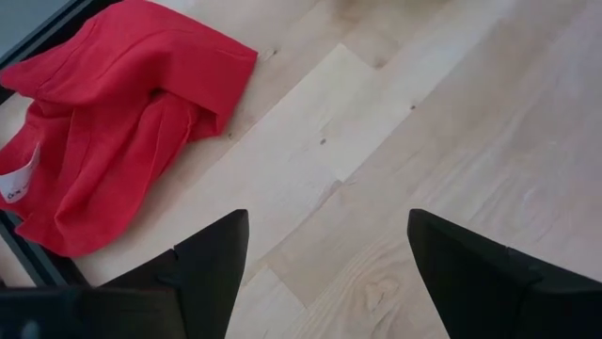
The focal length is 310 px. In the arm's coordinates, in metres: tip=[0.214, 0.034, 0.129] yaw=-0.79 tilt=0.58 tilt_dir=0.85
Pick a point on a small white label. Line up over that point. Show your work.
Small white label: pixel (15, 189)
Going straight down, the gripper lands at: (324, 236)
Error right in the image ≈ -0.253 m
Error up in the image ≈ 0.037 m
Image right, in the arm's axes = (cos(yaw), sin(yaw)) = (cos(-0.79), sin(-0.79)) = (0.704, -0.710)
Image up, in the arm's axes = (-sin(yaw), cos(yaw)) = (0.710, 0.704)
Move = error right · image right + error up · image up = -0.253 · (0.704, -0.710) + 0.037 · (0.710, 0.704) = (-0.152, 0.206) m
Goal = tip + move = (0.214, 0.034) + (-0.152, 0.206) = (0.062, 0.240) m
Length of the move = √((-0.152)² + 0.206²) = 0.256 m
Lined up to begin with (within 0.02 m)? 0.256 ≥ 0.02, so no
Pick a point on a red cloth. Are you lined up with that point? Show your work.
Red cloth: pixel (136, 88)
Going straight down, the gripper lands at: (324, 236)
Error right in the image ≈ -0.151 m
Error up in the image ≈ 0.117 m
Image right, in the arm's axes = (cos(yaw), sin(yaw)) = (cos(-0.79), sin(-0.79)) = (0.704, -0.710)
Image up, in the arm's axes = (-sin(yaw), cos(yaw)) = (0.710, 0.704)
Move = error right · image right + error up · image up = -0.151 · (0.704, -0.710) + 0.117 · (0.710, 0.704) = (-0.023, 0.190) m
Goal = tip + move = (0.214, 0.034) + (-0.023, 0.190) = (0.191, 0.224) m
Length of the move = √((-0.023)² + 0.190²) = 0.191 m
Lined up (within 0.02 m)? 0.191 ≥ 0.02, so no
